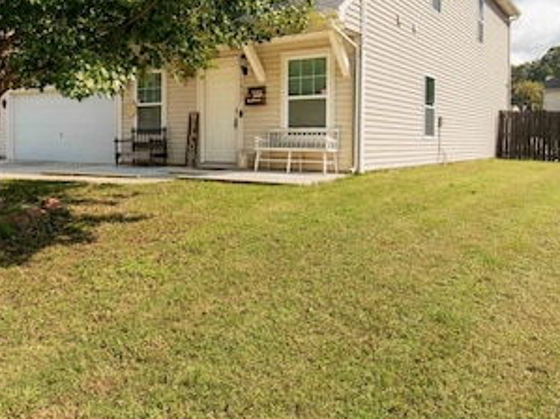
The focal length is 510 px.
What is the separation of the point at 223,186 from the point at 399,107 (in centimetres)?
535

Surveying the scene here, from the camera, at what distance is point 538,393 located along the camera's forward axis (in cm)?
282

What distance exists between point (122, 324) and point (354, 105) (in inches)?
283

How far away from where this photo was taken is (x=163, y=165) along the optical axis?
11508mm

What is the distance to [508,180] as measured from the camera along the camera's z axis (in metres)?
9.82

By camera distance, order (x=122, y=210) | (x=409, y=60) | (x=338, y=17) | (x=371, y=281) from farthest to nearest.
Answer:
(x=409, y=60) > (x=338, y=17) > (x=122, y=210) > (x=371, y=281)

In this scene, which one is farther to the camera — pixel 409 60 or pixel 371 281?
pixel 409 60

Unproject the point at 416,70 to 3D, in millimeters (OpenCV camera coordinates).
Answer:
(3145, -3318, 12174)

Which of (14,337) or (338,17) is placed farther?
(338,17)

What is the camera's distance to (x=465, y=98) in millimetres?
15629

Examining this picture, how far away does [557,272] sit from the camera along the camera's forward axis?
442 cm

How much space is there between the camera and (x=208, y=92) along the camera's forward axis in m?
11.0

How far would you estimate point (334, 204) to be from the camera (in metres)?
6.50

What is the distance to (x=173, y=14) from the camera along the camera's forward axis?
4272 millimetres

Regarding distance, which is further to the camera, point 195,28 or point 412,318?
point 195,28

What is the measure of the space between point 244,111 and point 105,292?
7.24 meters

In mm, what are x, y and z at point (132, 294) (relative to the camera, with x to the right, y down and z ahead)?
(-1126, 626, 3860)

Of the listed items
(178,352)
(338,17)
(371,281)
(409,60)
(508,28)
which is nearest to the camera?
(178,352)

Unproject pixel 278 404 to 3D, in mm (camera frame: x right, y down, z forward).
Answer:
(-29, 940, 2683)

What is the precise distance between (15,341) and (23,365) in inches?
12.6

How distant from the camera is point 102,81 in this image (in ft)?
12.0

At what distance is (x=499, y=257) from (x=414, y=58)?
330 inches

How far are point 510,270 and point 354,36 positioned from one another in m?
6.21
